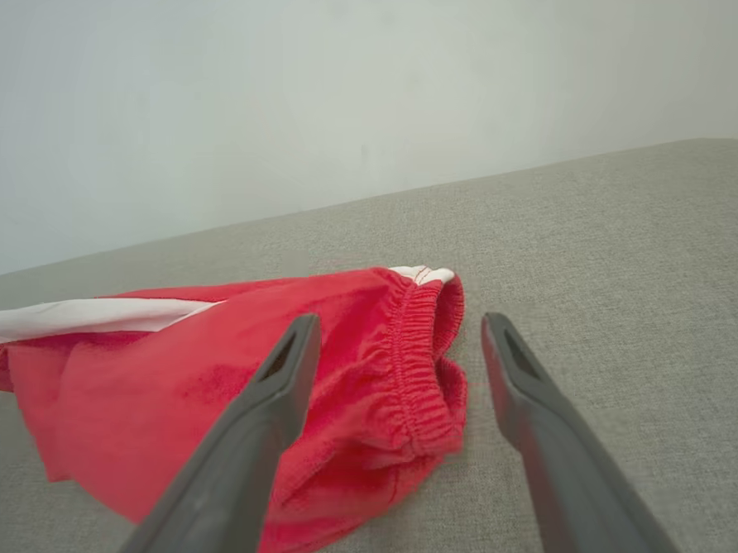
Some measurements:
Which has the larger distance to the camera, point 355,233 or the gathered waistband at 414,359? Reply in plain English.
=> Checking point 355,233 against the gathered waistband at 414,359, the farther from the camera turns out to be point 355,233.
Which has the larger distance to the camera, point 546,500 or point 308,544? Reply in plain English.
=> Checking point 546,500 against point 308,544, the farther from the camera turns out to be point 308,544.
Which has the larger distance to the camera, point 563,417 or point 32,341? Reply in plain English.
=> Checking point 563,417 against point 32,341, the farther from the camera turns out to be point 32,341.
